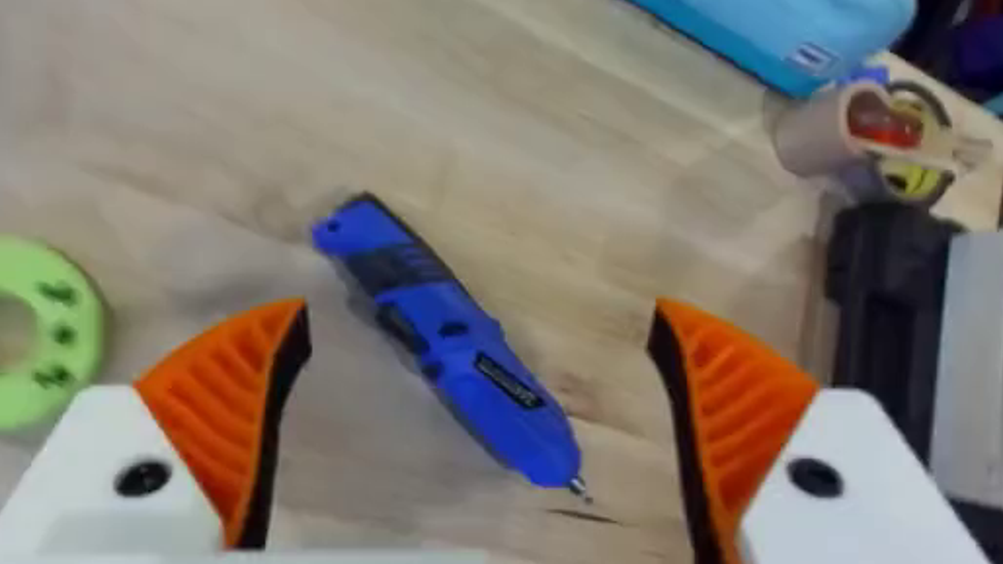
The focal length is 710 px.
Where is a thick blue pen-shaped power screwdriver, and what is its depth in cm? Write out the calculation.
Position in the image: (428, 313)
Edge pixels: (430, 382), (498, 325)
Span in the image = sqrt((498 - 430)^2 + (382 - 325)^2) = 89 px
True span: about 4.9 cm
Depth = focal length * true span / span in the image = 710 * 4.9 / 89 = 39.1 cm
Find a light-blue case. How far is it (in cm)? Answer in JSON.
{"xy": [793, 2], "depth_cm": 45.9}
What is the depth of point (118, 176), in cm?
36.9
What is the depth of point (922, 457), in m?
0.48
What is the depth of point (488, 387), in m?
0.39
